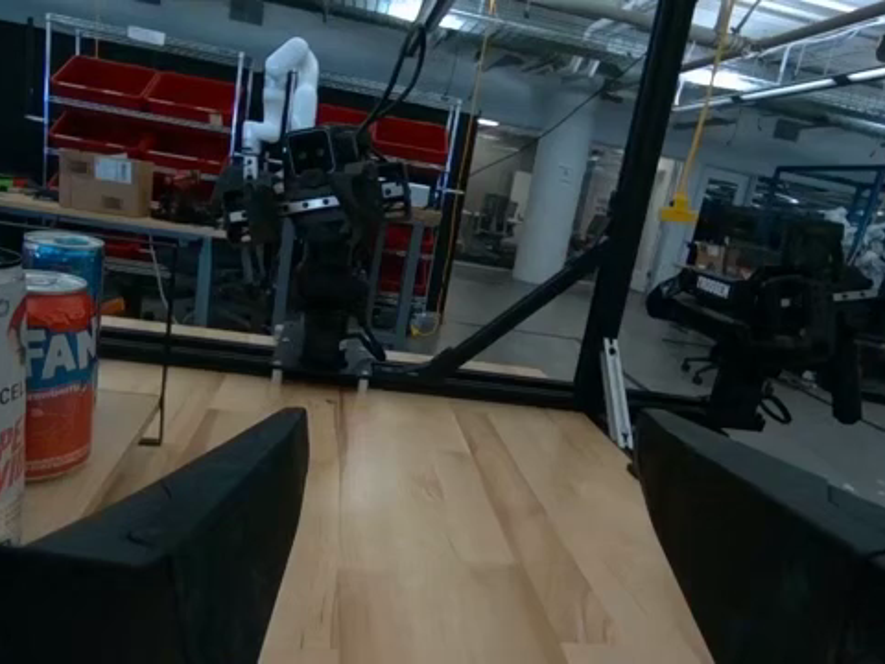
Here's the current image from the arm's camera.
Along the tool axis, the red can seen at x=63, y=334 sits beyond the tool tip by 23.2 centimetres.
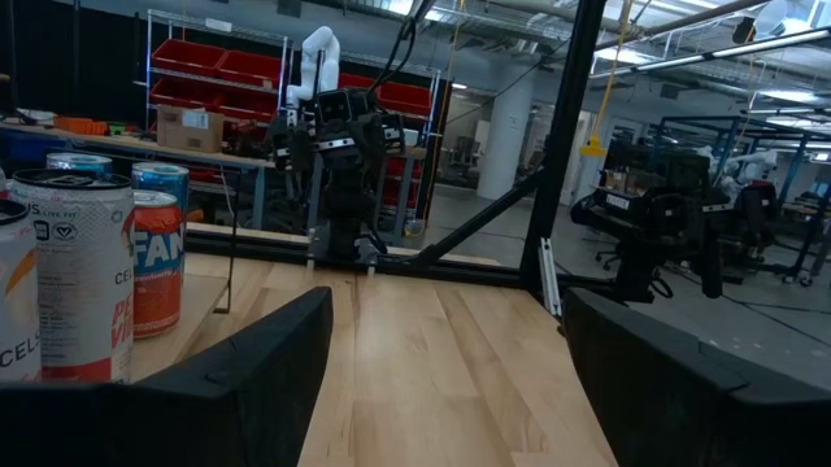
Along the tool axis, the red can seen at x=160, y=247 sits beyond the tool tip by 23.1 centimetres.
